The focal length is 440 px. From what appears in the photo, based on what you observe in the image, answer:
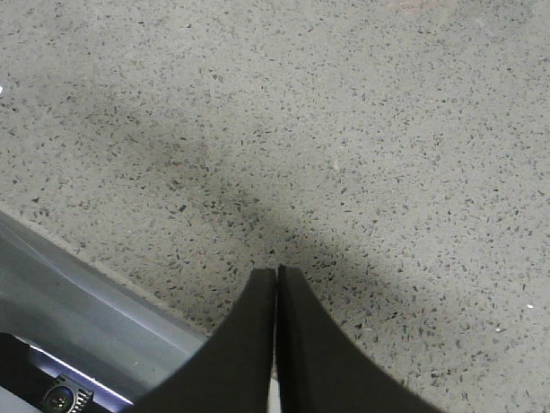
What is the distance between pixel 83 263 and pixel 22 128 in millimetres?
77

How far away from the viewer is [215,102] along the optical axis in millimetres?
240

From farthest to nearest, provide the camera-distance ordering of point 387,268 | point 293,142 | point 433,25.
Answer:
point 433,25
point 293,142
point 387,268

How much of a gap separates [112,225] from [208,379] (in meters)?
0.154

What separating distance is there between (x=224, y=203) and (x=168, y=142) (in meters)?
0.044

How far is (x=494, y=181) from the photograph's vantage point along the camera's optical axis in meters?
0.243

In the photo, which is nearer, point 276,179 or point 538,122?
point 276,179

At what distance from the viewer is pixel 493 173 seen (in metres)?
0.245

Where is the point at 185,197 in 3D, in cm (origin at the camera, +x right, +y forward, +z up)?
(-4.4, 21.6, 0.4)

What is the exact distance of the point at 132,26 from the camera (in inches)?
9.94

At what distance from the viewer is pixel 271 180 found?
0.741ft

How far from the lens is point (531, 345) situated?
0.210 meters

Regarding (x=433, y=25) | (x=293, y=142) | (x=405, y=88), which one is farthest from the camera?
(x=433, y=25)

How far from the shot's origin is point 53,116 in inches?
8.82

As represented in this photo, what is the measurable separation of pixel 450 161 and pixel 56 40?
227 millimetres

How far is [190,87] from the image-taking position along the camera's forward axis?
242 millimetres

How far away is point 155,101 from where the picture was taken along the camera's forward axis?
0.771 ft

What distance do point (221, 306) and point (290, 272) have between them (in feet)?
0.321

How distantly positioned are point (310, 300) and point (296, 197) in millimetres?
133

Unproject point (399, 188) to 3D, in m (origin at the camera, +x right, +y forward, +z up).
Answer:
(0.066, 0.234, 0.009)

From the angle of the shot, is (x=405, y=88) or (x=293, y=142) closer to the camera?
(x=293, y=142)

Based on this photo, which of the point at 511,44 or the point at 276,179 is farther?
the point at 511,44

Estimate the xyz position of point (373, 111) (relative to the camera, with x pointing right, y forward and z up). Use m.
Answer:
(0.056, 0.252, 0.054)
